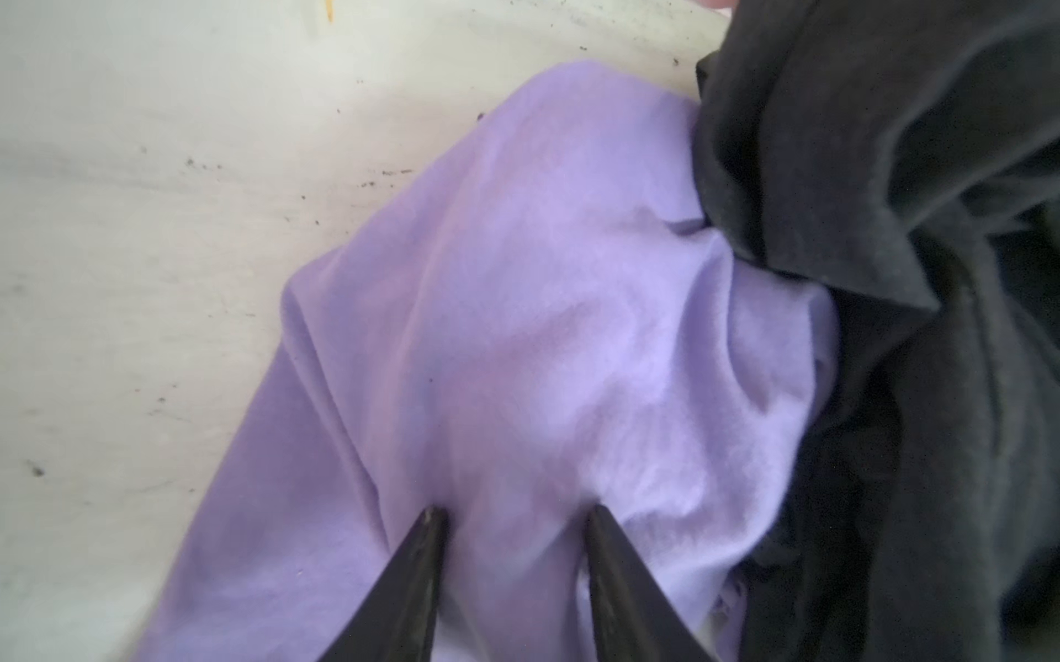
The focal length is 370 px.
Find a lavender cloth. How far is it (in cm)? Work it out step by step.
Pixel: (535, 357)
Endpoints: (437, 632), (660, 90)
Size in pixels = sqrt((660 - 437)**2 + (632 - 90)**2) = 586 px
Physical size ~ 14.2 cm
Depth = focal length * physical size / size in pixels = 370 * 14.2 / 586 = 9.0 cm
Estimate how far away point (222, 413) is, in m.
0.106
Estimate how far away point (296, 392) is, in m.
0.111
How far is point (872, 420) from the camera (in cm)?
10.2
